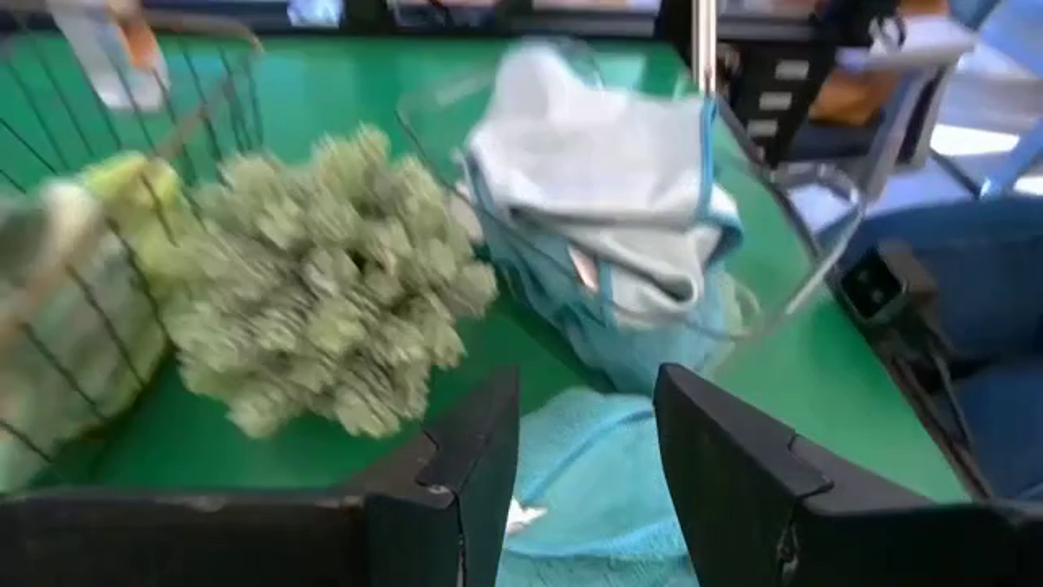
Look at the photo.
Measured across, the spiky grey-green ball comes to 12.8 cm.
As far as I can tell, the blue towel at pixel [603, 540] is 23.0 cm from the camera.
The spiky grey-green ball has a depth from the camera of 20.1 cm.
